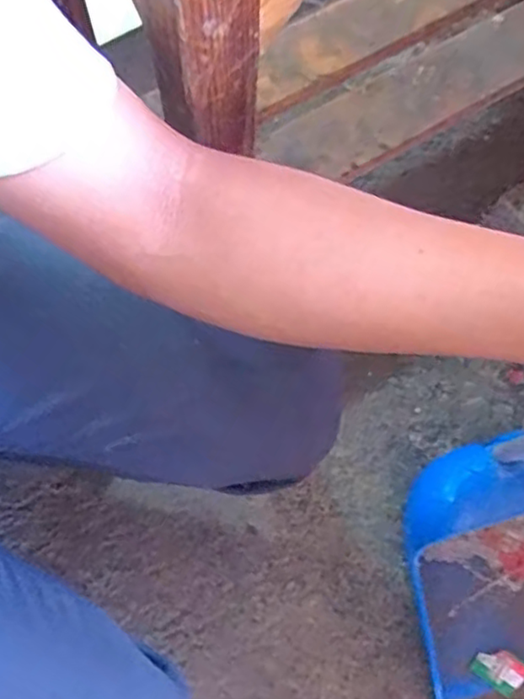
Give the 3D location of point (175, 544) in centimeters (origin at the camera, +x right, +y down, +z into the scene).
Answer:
(-9.0, 20.3, 69.5)

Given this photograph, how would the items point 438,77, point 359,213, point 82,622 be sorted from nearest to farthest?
point 359,213 < point 82,622 < point 438,77

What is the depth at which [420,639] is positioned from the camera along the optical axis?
2.213ft

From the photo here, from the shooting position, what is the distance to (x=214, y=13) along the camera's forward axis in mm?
265

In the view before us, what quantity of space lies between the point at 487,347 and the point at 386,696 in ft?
1.72

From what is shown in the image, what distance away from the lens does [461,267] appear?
0.26 metres

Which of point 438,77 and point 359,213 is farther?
point 438,77

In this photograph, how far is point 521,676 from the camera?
0.66 m

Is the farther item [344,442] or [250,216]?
[344,442]

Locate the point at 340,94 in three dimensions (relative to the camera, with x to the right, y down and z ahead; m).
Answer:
(0.080, -0.258, 0.674)

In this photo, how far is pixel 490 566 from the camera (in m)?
0.70

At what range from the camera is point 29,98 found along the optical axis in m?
0.25

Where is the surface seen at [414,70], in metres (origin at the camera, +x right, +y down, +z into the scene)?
(0.157, -0.288, 0.686)

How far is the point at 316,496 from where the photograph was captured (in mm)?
721

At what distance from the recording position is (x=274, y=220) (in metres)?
0.28

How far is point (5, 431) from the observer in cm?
44.4

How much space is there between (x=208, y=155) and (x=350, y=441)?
492 millimetres

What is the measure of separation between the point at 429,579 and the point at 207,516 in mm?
240

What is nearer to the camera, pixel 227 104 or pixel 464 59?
pixel 227 104

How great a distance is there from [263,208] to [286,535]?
0.49 metres

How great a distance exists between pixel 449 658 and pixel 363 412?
26.5 centimetres

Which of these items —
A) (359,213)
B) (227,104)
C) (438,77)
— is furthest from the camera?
(438,77)

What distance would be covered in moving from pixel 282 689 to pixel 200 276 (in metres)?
0.53
